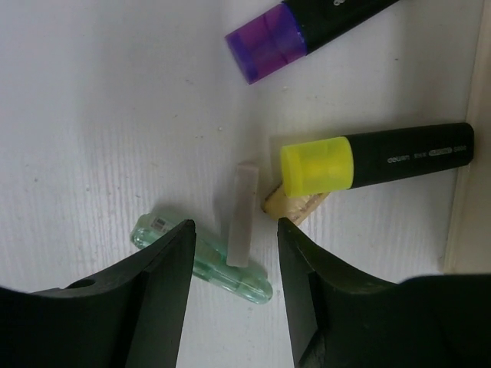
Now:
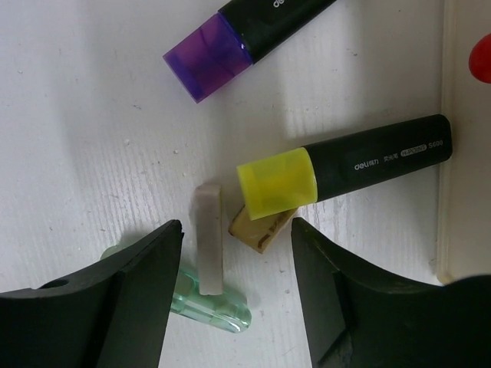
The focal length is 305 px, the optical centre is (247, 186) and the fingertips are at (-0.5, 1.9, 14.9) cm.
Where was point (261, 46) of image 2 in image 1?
[318, 38]
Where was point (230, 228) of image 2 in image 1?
[263, 205]
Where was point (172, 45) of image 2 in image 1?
[235, 27]
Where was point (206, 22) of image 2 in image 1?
[271, 10]
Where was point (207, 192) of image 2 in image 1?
[248, 167]
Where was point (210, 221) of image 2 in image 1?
[247, 195]
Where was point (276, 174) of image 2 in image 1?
[318, 157]
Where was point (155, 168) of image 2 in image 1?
[197, 142]
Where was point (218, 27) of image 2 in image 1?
[281, 15]
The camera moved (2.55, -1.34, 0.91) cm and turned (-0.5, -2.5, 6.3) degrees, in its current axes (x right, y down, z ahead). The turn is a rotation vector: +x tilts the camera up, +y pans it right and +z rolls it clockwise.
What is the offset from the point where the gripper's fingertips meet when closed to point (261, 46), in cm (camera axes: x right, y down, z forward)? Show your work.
In image 1: (318, 38)
Lens distortion: small
Corrected for the turn = (318, 38) rotated by (0.5, 2.5, -6.3) degrees = (315, 25)
Shift in x = 315 - 261 = 54 px
Pixels from centre = 315 - 247 = 68 px
Depth = (focal length · move right - pixels from centre · move ahead) / shift = (305 · 2.55 - 68 · 0.91) / 54 = (777.75 - 61.88) / 54 = 715.87 / 54 = 13.3 cm
Right of the camera = (x - centre x) · depth / focal length = (261 - 247) · 13.3 / 305 = 0.6 cm
Down from the camera = (y - centre y) · depth / focal length = (46 - 186) · 13.3 / 305 = -6.1 cm
Offset = (right, down, depth) - fingertips = (0.6, -6.1, 13.3) - (-0.5, 1.9, 14.9) = (1.1, -8.0, -1.6) cm
Between the fingers? no
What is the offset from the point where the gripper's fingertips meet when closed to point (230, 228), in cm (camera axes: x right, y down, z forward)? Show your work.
In image 1: (263, 205)
Lens distortion: small
Corrected for the turn = (263, 205) rotated by (0.5, 2.5, -6.3) degrees = (278, 200)
Shift in x = 278 - 230 = 48 px
Pixels from centre = 278 - 247 = 31 px
Depth = (focal length · move right - pixels from centre · move ahead) / shift = (305 · 2.55 - 31 · 0.91) / 48 = (777.75 - 28.21) / 48 = 749.54 / 48 = 15.6 cm
Right of the camera = (x - centre x) · depth / focal length = (230 - 247) · 15.6 / 305 = -0.9 cm
Down from the camera = (y - centre y) · depth / focal length = (228 - 186) · 15.6 / 305 = 2.1 cm
Offset = (right, down, depth) - fingertips = (-0.9, 2.1, 15.6) - (-0.5, 1.9, 14.9) = (-0.4, 0.2, 0.7) cm
Between the fingers? yes
